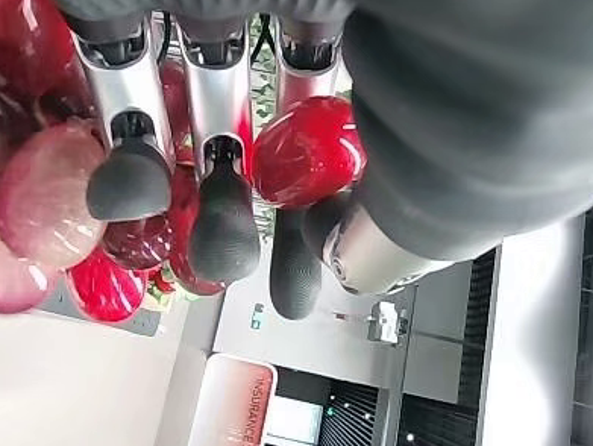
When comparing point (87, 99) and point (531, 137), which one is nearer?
point (531, 137)

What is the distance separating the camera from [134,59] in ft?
0.332

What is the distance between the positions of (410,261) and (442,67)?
0.153 ft

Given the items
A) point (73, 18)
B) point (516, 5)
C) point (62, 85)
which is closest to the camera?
point (516, 5)

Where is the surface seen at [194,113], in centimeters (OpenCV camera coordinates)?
(-2.5, -2.6, 12.1)

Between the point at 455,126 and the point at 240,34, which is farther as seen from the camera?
the point at 240,34

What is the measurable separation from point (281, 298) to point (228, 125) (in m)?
0.051

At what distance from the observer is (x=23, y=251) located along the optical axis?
120 millimetres

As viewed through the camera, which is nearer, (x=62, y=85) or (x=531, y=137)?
(x=531, y=137)

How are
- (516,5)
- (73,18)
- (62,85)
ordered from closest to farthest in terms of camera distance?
(516,5) < (73,18) < (62,85)

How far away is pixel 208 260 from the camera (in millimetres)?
111

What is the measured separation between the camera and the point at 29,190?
11.7cm

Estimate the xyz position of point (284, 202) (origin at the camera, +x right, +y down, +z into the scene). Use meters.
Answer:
(-0.003, -0.005, 0.129)

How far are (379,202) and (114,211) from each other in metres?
0.058

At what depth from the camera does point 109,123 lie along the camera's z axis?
110 mm

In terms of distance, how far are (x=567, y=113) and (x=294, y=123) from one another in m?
0.073

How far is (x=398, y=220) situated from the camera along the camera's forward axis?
0.301 ft

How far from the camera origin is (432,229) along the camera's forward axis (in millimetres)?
88

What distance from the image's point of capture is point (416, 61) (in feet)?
0.219

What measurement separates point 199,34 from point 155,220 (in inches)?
2.11

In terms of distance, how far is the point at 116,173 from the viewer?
105 millimetres

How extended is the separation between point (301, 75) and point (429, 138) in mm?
66

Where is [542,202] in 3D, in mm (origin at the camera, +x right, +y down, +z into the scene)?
(38, -3, 77)
